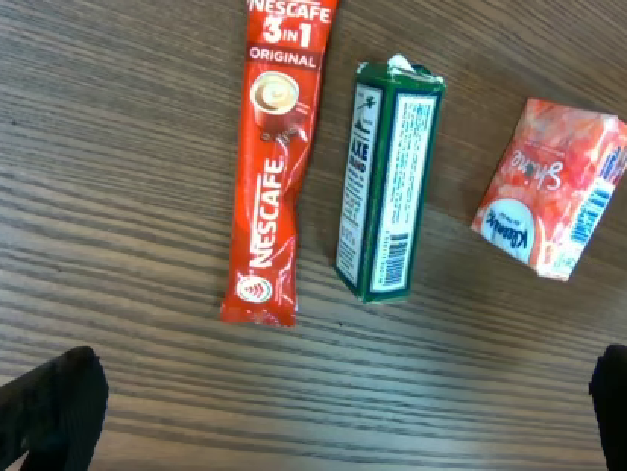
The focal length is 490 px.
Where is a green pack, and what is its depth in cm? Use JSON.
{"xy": [400, 90], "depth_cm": 18.1}
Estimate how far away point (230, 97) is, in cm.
19.3
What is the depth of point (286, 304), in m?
0.22
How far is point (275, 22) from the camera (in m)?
0.18
